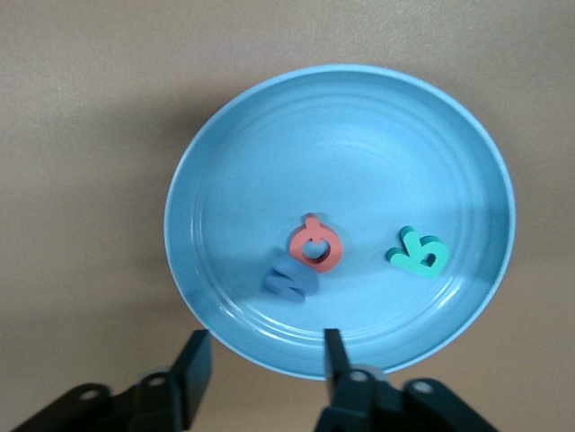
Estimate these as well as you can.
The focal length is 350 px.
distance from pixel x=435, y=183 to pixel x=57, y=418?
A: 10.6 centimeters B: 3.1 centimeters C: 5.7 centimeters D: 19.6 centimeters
D
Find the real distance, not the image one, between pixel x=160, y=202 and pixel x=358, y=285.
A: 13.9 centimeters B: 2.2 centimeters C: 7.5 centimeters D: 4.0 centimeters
A
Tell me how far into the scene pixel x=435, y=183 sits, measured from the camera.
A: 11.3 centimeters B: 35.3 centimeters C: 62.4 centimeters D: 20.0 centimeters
D
